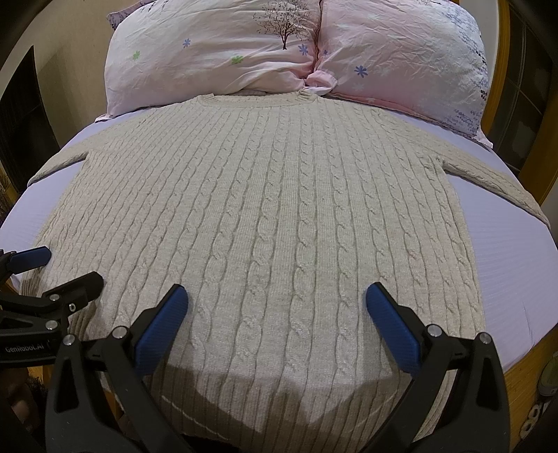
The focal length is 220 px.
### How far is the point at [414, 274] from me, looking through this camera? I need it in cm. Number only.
12.6

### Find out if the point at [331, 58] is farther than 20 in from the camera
no

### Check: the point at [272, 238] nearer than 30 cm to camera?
yes

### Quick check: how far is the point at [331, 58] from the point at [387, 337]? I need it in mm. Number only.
442

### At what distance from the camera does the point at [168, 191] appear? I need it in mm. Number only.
180

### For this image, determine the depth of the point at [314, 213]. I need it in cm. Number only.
16.3

